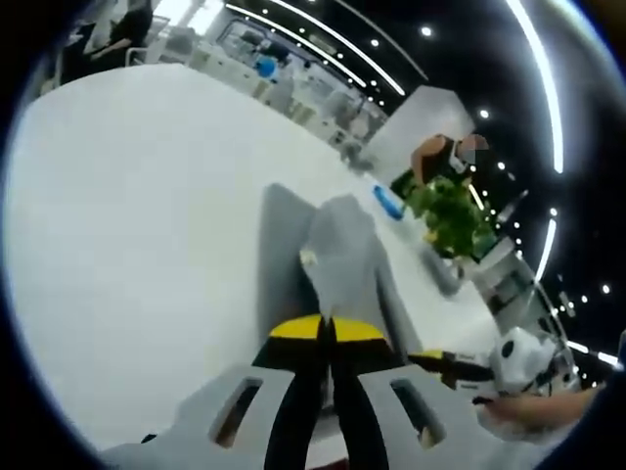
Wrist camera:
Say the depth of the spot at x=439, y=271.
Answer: 586 mm
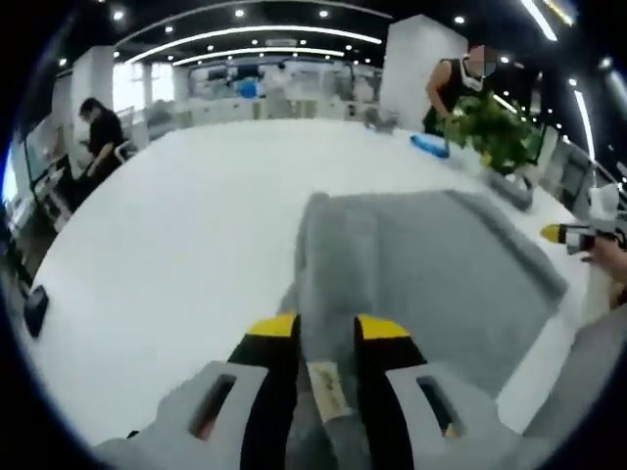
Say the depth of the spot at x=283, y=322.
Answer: 103 mm
